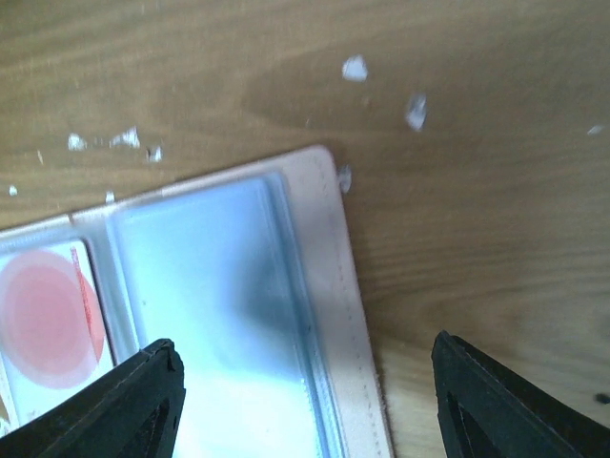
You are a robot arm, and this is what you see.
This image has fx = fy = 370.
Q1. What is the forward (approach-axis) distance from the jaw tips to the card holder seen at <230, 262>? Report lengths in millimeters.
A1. About 34 millimeters, forward only.

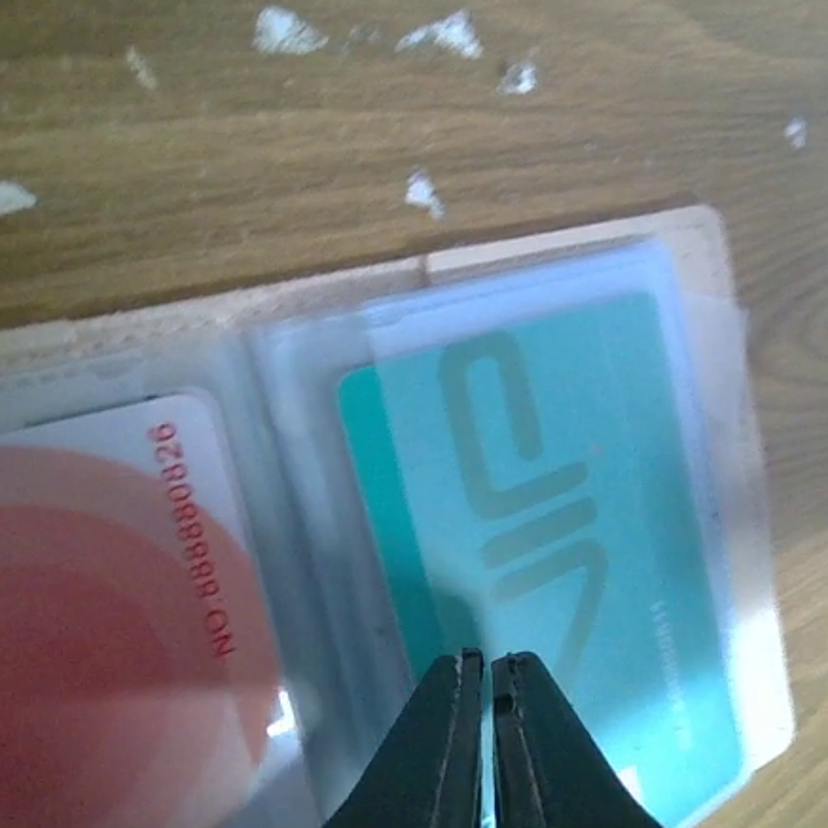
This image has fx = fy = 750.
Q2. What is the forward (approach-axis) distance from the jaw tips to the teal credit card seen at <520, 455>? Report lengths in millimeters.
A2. About 20 millimeters, forward only.

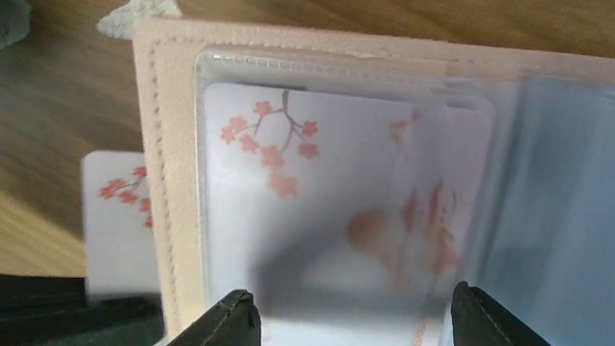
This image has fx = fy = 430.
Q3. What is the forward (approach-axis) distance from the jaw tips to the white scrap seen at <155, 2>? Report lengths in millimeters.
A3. About 57 millimeters, forward only.

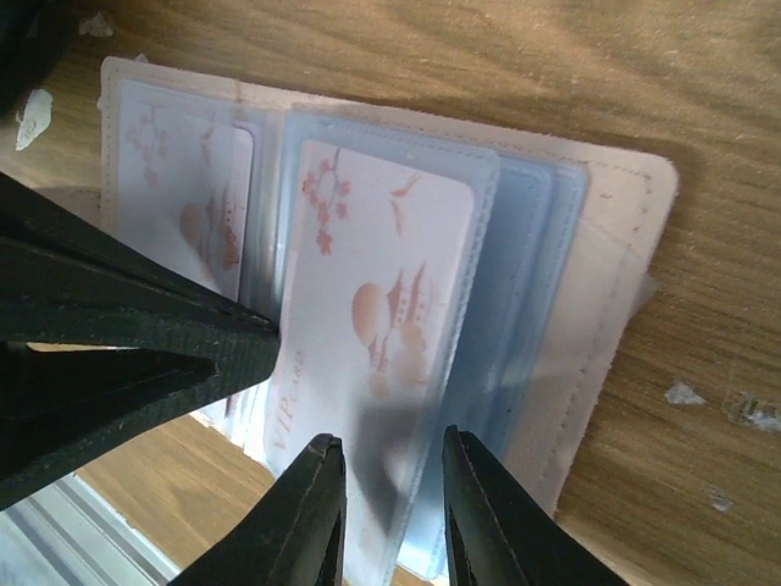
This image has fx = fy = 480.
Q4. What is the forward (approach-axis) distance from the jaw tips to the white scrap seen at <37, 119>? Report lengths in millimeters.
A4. About 122 millimeters, forward only.

